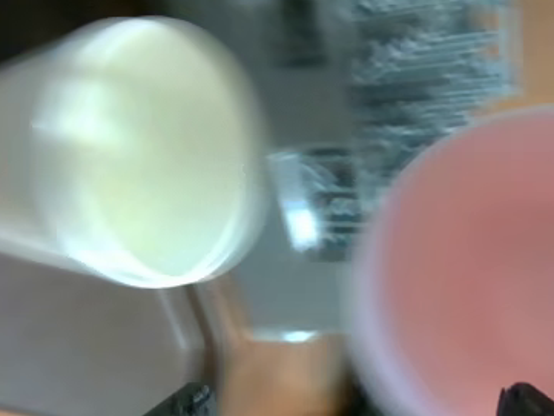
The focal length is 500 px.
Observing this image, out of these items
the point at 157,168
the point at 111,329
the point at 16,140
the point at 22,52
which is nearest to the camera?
the point at 16,140

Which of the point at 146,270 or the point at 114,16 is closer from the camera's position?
the point at 146,270

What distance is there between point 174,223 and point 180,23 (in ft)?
0.393

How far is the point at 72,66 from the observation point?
0.126 m

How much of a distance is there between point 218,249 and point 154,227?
0.027 meters

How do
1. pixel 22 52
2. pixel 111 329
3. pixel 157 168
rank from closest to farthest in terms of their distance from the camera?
pixel 157 168 → pixel 22 52 → pixel 111 329

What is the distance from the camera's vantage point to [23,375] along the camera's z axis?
203mm

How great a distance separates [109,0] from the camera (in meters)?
0.236

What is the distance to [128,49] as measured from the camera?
14.1 centimetres

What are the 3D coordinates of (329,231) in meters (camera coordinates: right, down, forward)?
(0.027, 0.012, 0.253)

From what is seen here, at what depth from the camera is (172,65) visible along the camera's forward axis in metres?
0.155

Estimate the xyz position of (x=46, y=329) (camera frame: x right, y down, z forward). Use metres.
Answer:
(-0.090, 0.049, 0.211)

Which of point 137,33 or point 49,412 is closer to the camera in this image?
point 137,33

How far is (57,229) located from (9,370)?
10.4 centimetres

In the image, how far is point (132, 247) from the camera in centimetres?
14.1

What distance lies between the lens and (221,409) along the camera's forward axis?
30.0 centimetres

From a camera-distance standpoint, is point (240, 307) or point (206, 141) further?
point (240, 307)

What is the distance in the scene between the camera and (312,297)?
27.5 cm

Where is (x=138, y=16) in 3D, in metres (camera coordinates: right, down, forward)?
(-0.063, -0.089, 0.249)

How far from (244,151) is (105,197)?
0.196 ft

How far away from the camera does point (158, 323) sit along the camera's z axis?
25.9 centimetres

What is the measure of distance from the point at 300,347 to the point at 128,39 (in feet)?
0.935

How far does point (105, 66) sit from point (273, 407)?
0.915ft
